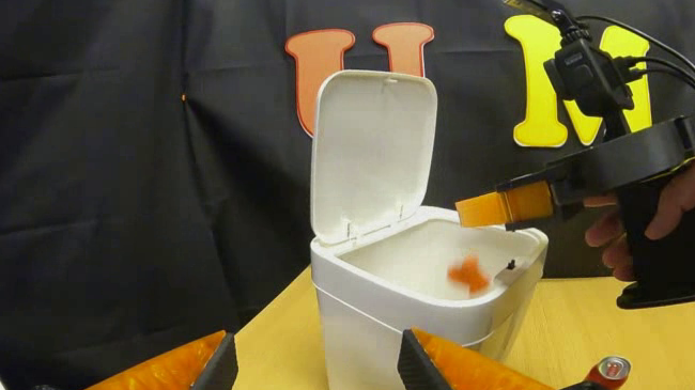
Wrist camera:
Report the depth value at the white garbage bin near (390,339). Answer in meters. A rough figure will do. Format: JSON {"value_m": 0.27}
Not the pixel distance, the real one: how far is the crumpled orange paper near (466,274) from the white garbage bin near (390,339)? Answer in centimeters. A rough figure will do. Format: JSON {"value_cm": 19}
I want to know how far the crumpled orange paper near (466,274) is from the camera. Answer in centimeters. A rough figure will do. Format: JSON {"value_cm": 42}
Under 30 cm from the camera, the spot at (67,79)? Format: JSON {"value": false}
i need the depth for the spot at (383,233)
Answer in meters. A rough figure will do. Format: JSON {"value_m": 0.39}
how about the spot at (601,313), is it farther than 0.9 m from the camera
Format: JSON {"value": false}
